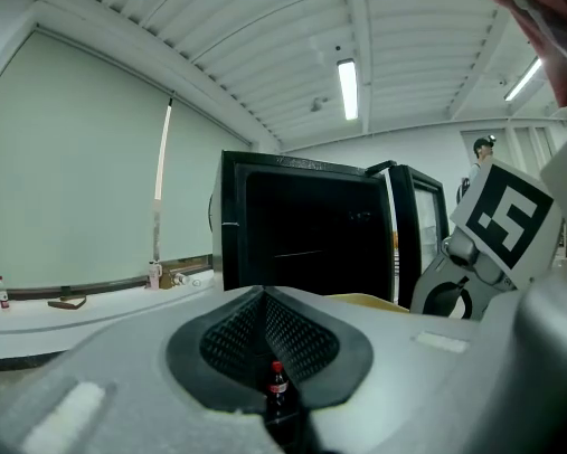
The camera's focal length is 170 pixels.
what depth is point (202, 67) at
Approximately 136 centimetres
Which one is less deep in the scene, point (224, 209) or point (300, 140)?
Point (224, 209)
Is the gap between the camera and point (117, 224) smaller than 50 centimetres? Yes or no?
No
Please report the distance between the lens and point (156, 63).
Approximately 91 centimetres
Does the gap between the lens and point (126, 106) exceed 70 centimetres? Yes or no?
Yes
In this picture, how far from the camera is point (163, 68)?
Approximately 101 centimetres
